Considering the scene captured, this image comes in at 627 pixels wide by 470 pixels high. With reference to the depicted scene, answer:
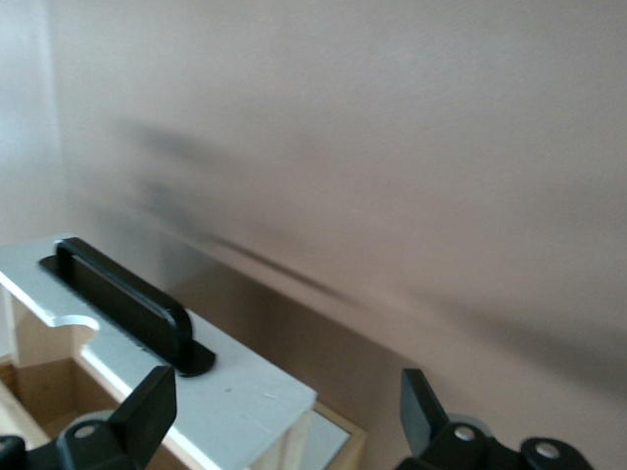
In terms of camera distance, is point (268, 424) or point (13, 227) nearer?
point (268, 424)

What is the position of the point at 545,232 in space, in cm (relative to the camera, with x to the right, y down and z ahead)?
(15.0, -0.2, 24.4)

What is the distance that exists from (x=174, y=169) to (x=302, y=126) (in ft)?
0.62

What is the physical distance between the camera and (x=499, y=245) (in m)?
0.26

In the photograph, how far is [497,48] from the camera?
23.4cm

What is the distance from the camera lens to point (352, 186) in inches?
12.43

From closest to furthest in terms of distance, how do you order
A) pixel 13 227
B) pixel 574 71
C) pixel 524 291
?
pixel 574 71 < pixel 524 291 < pixel 13 227

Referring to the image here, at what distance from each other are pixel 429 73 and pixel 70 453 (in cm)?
27.2

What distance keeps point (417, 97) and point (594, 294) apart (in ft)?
0.57

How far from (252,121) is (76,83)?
320 mm

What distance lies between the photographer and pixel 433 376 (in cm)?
31.8

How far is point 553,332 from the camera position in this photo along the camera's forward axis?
25.7 centimetres

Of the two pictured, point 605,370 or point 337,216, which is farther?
point 337,216

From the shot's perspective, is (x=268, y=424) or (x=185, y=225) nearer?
(x=268, y=424)

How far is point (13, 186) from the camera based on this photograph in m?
0.73

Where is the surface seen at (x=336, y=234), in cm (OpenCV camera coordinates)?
(2.0, 0.0, 33.7)

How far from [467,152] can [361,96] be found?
9.0 cm

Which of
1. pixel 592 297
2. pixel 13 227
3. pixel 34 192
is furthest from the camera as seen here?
pixel 13 227

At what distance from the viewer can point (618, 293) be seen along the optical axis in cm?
23.0

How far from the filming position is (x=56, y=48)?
1.706ft

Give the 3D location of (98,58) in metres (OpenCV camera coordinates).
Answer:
(-0.265, -0.218, 0.473)

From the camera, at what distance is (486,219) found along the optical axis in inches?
10.35

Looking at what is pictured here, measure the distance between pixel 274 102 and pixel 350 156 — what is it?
0.09 metres
